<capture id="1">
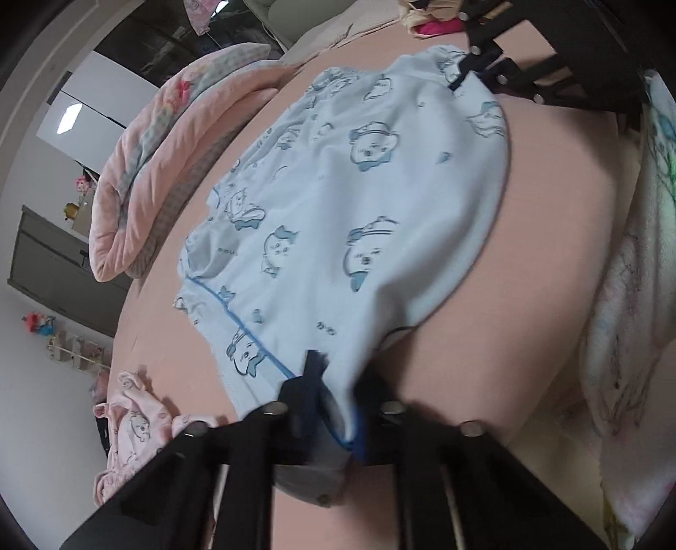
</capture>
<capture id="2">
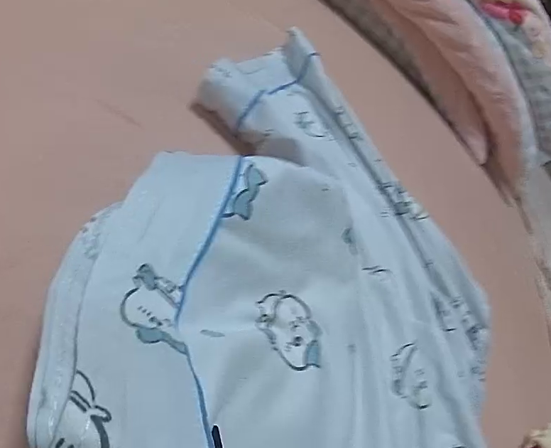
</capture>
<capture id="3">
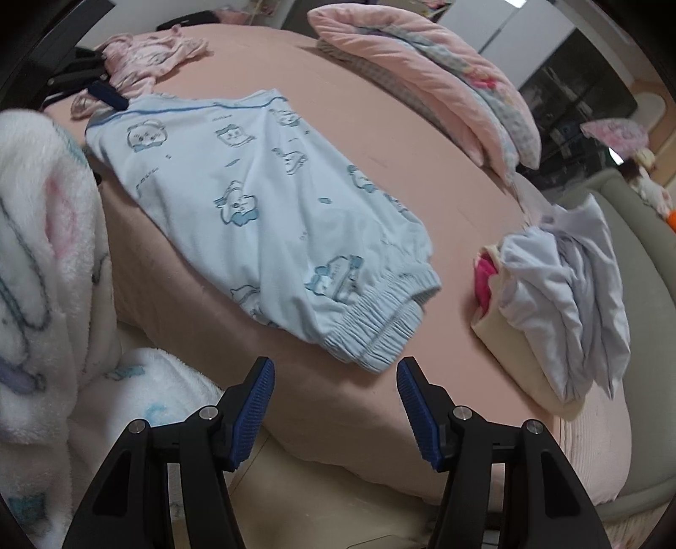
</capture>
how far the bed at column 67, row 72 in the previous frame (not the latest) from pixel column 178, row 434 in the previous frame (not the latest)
roughly 23.0 centimeters
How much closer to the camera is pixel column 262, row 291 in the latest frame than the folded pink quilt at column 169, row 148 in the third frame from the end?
41.1 centimeters
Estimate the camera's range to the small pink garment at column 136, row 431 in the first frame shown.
roughly 18.2 centimeters
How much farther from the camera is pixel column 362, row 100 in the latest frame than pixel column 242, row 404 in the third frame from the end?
35.3 centimeters
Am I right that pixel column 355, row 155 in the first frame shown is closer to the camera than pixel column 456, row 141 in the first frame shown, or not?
nope
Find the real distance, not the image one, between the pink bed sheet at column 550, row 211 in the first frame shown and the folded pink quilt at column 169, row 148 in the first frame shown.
roughly 82.7 centimeters
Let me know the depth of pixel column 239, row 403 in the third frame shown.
roughly 7.8 centimeters
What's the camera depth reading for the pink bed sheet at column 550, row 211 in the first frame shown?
roughly 7.3 centimeters
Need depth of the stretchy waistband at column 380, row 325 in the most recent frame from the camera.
roughly 15.6 centimeters
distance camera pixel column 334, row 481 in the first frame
roughly 8.6 centimeters
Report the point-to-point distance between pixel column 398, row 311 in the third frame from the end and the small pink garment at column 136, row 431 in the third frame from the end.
roughly 28.8 centimeters
